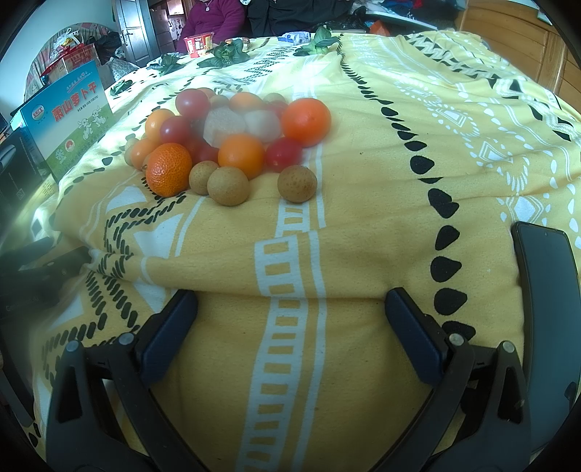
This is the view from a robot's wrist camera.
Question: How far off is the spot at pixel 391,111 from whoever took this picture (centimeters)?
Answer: around 17.7 cm

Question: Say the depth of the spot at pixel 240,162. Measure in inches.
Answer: around 5.6 in

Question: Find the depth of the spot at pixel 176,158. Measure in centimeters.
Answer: around 14.1 cm

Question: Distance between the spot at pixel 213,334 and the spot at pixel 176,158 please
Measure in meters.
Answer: around 0.122 m

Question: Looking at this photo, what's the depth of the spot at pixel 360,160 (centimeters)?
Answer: around 13.9 cm

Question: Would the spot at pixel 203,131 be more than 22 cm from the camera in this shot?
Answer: no

